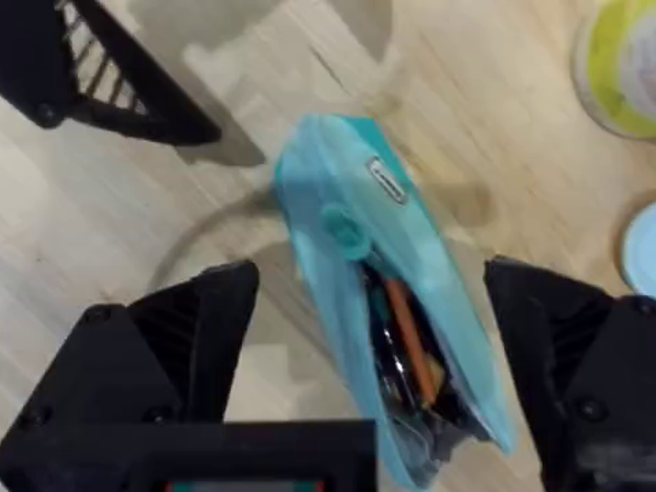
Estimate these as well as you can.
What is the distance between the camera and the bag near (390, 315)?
0.318 m
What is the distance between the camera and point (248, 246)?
0.344 m
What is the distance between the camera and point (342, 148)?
0.287 m
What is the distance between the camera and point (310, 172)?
0.279 m
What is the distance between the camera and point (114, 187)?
0.332 m
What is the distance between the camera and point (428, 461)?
0.310 m
